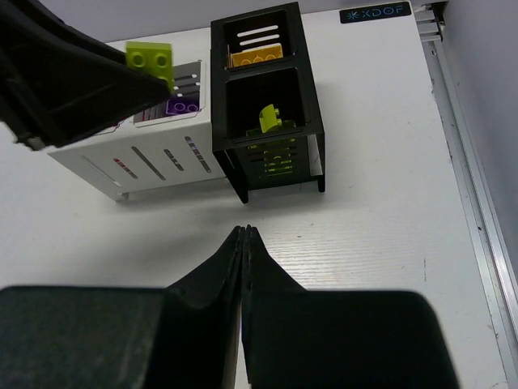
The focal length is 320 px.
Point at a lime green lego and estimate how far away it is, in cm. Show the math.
Pixel: (148, 57)
Edge pixels: (127, 65), (172, 67)
Size in pixels = sqrt((172 - 127)^2 + (67 - 65)^2) = 45 px
Physical size: about 3.0 cm
Distance = focal length * physical size / size in pixels = 320 * 3.0 / 45 = 21.3 cm
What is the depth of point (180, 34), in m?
0.580
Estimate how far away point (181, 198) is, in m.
0.440
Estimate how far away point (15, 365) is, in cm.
2.9
